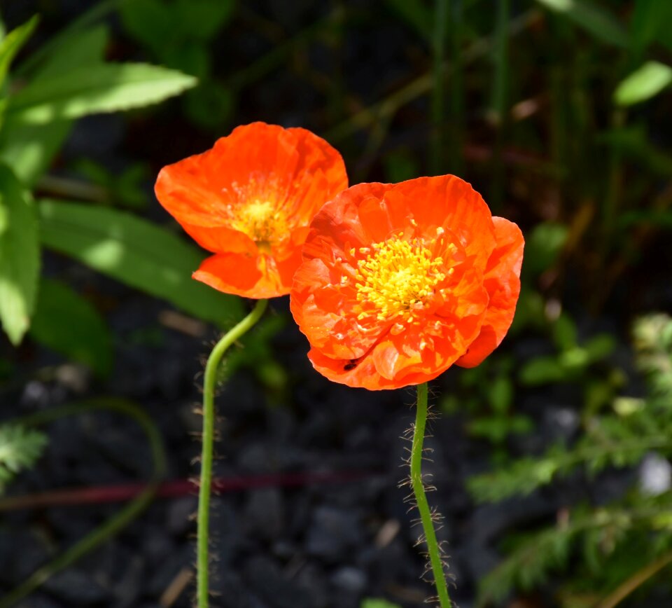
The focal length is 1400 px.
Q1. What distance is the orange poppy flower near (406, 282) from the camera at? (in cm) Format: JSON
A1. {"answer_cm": 38.7}

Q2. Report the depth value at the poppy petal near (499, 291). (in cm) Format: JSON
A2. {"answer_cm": 37.7}

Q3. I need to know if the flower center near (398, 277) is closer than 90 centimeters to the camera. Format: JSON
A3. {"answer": true}

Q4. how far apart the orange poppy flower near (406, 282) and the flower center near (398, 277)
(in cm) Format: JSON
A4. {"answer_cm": 0.3}

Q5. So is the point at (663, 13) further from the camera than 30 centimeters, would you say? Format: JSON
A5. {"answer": true}

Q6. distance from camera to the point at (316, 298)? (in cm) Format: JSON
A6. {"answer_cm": 39.7}

